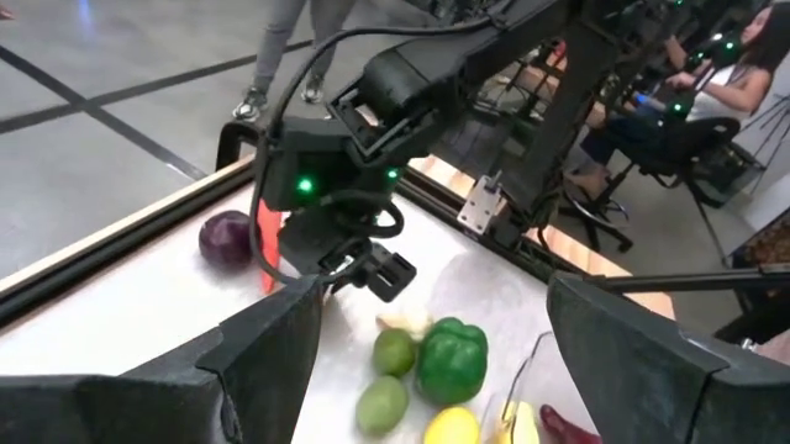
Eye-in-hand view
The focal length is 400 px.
(1) Would lining up on the green pepper at <453, 347> mean heading right?
a) Yes
b) No
Solution: a) Yes
(2) What is the forward (approach-axis) distance from the jaw tips to the red pepper at <556, 423>?
a) 9.0cm
b) 38.5cm
c) 23.7cm
d) 14.6cm
Solution: c) 23.7cm
(3) How far is the green pepper at <453, 347> beyond where the jaws currently end, along the gripper axis?
a) 46.8cm
b) 24.2cm
Solution: b) 24.2cm
(4) left/right distance from the fingertips to the red pepper at <556, 423>
a) 16.0cm to the left
b) 16.0cm to the right
Solution: b) 16.0cm to the right
(5) To aim the TCP right at the red pepper at <556, 423>, is that up or down in the image?
a) up
b) down
Solution: b) down
